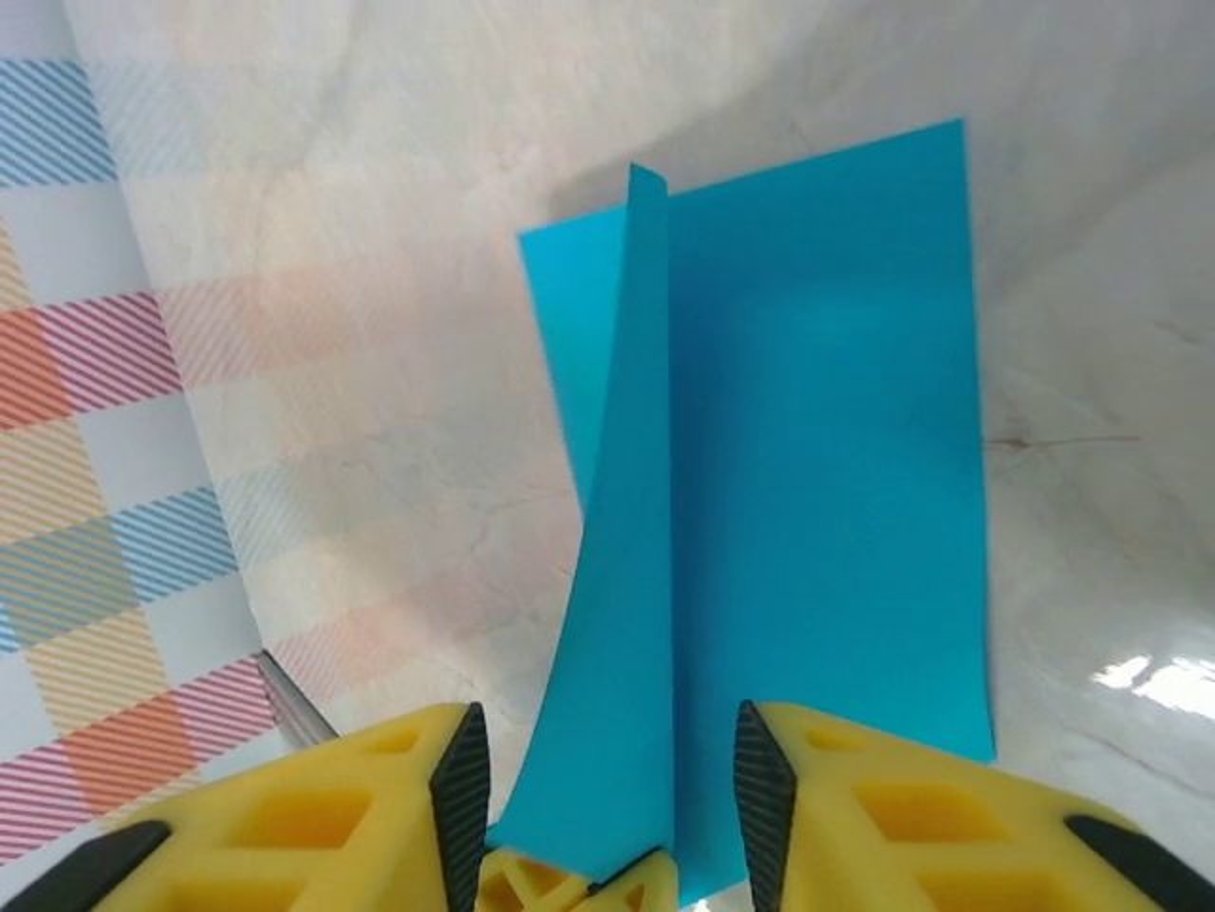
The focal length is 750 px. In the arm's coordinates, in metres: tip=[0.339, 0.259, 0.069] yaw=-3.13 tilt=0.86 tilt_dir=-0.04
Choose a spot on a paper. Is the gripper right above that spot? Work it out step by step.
Paper: at (819, 475)
Spot straight below the gripper: (870, 568)
Error right in the image ≈ -0.012 m
Error up in the image ≈ 0.013 m
Image right, in the arm's axes = (cos(yaw), sin(yaw)) = (cos(-3.13), sin(-3.13)) = (-1.000, -0.012)
Image up, in the arm's axes = (-sin(yaw), cos(yaw)) = (0.012, -1.000)
Move = error right * image right + error up * image up = -0.012 * (-1.000, -0.012) + 0.013 * (0.012, -1.000) = (0.012, -0.013) m
Target = tip + move = (0.339, 0.259) + (0.012, -0.013) = (0.351, 0.246) m
Length of the move = sqrt(0.012^2 + (-0.013)^2) = 0.018 m
Lined up (within 0.02 m)? 0.018 < 0.02, so yes
